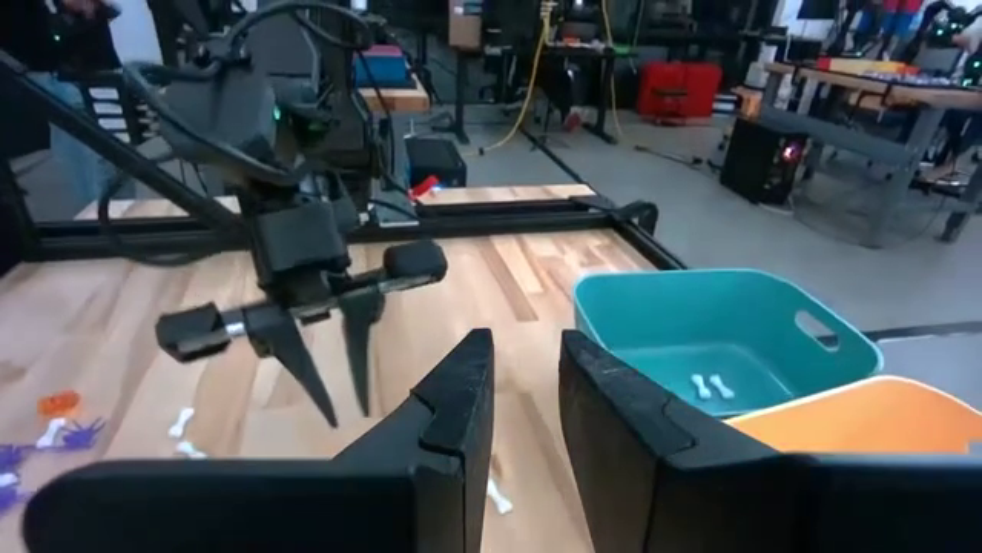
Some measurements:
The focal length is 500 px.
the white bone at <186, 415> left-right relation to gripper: left
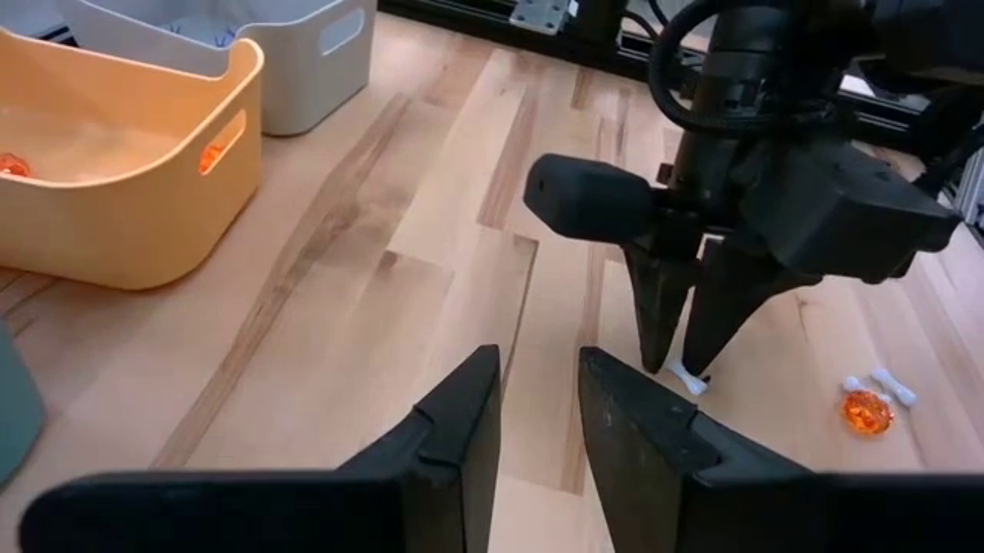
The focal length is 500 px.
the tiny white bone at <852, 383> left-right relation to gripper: right
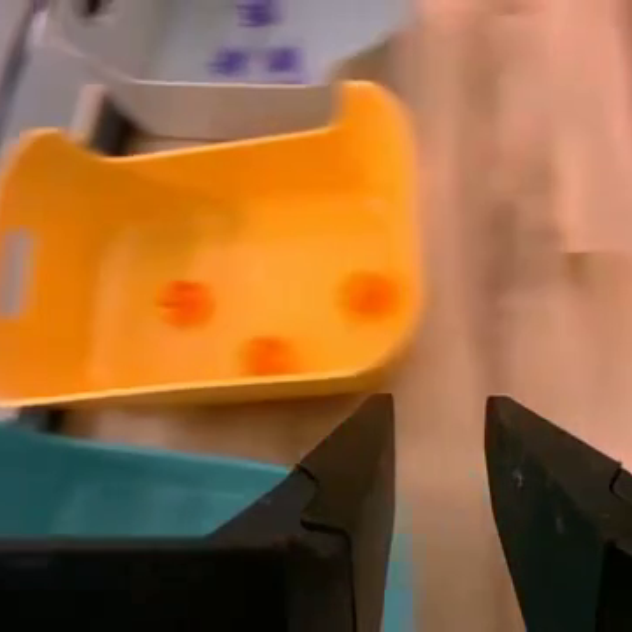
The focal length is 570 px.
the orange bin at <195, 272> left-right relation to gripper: left
